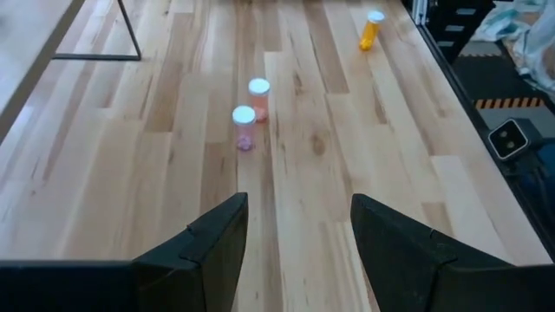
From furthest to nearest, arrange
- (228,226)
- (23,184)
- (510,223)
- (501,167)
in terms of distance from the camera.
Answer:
(501,167) → (510,223) → (23,184) → (228,226)

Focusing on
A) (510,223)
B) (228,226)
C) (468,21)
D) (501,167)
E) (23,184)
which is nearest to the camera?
(228,226)

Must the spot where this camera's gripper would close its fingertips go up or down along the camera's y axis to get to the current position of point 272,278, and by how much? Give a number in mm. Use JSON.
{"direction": "down", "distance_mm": 105}

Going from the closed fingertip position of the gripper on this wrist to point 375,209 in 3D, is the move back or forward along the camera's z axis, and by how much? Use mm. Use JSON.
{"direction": "back", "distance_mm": 20}

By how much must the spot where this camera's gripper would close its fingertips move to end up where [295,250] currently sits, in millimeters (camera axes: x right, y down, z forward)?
(7, 82, 196)

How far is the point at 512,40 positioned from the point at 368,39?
254.4cm

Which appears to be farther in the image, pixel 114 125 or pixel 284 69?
pixel 284 69

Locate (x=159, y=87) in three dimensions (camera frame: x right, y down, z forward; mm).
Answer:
(-182, -106, 422)

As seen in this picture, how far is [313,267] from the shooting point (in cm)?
29.7

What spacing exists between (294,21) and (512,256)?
0.504m

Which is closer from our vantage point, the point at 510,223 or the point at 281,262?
the point at 281,262

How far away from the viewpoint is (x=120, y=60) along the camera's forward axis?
0.448m

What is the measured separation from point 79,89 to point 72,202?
18.6 centimetres

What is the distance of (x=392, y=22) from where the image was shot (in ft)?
1.878

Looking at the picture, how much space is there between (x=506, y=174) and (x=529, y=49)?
2.475 metres

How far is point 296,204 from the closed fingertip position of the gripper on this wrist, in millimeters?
229

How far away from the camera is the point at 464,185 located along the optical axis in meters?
0.369

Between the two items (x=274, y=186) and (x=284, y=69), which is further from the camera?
(x=284, y=69)

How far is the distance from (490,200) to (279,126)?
0.959 feet

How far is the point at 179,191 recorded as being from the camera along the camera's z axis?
0.332 meters

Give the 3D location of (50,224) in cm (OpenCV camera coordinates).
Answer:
(-24.6, 7.1, 29.9)

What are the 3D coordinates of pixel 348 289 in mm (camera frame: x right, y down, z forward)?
(71, 135, 288)

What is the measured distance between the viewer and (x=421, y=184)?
0.365 m

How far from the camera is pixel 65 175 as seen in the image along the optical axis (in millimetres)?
332

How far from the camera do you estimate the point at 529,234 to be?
337 mm

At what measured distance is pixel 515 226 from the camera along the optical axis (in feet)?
1.120

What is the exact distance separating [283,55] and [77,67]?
32.7 centimetres
